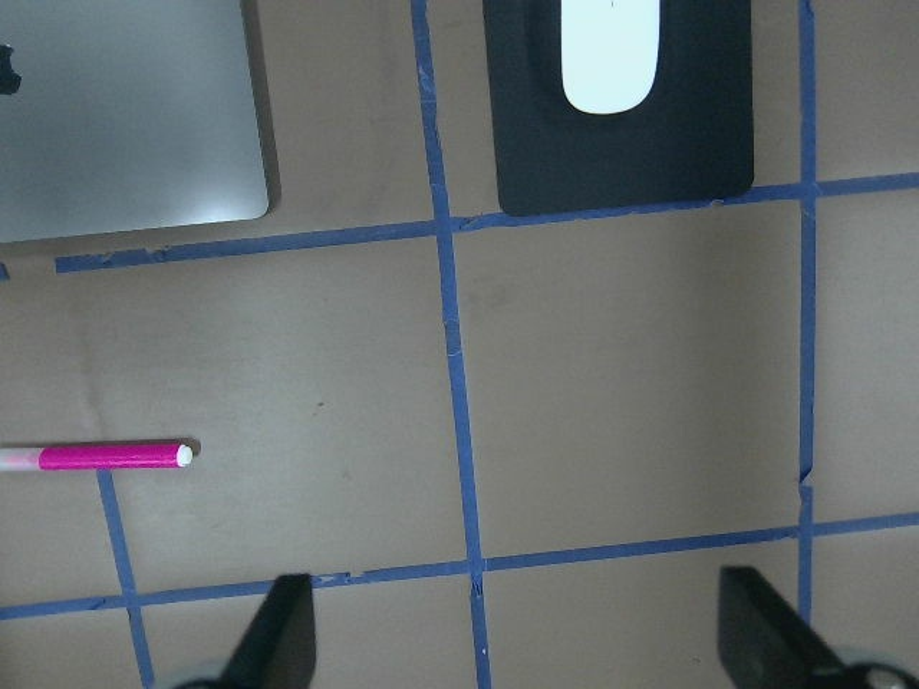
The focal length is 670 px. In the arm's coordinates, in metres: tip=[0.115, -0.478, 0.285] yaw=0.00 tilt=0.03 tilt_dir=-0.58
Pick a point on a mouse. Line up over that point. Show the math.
Mouse: pixel (610, 58)
Going straight down, the gripper lands at: (471, 375)
Offset right in the image ≈ 0.087 m
Offset up in the image ≈ 0.196 m
Image right, in the arm's axes = (cos(yaw), sin(yaw)) = (cos(0.00), sin(0.00)) = (1.000, 0.000)
Image up, in the arm's axes = (-sin(yaw), cos(yaw)) = (0.000, 1.000)
Move = offset right × image right + offset up × image up = 0.087 × (1.000, 0.000) + 0.196 × (0.000, 1.000) = (0.087, 0.196) m
Target = tip + move = (0.115, -0.478) + (0.087, 0.196) = (0.202, -0.282) m
Distance to move = √(0.087² + 0.196²) = 0.214 m
Lined up already (within 0.02 m)? 0.214 ≥ 0.02, so no
